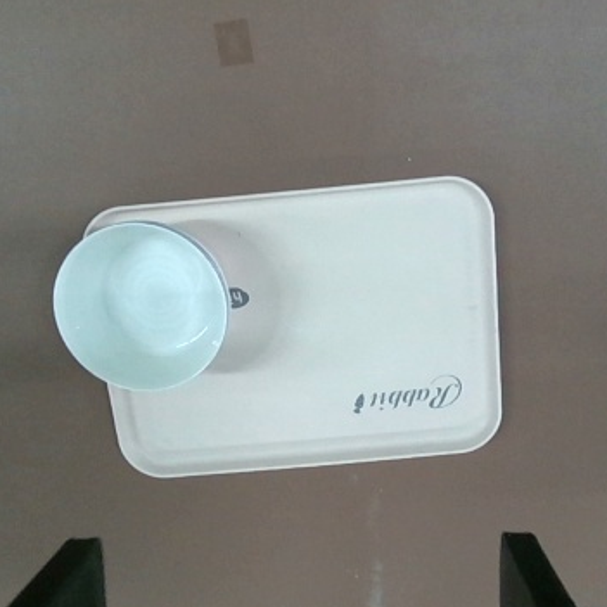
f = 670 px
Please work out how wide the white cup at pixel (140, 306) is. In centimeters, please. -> about 11.8 cm
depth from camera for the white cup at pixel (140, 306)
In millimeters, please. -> about 496 mm
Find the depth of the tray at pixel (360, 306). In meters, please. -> about 0.517 m
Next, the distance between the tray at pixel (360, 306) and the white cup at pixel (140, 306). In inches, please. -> about 6.5 in
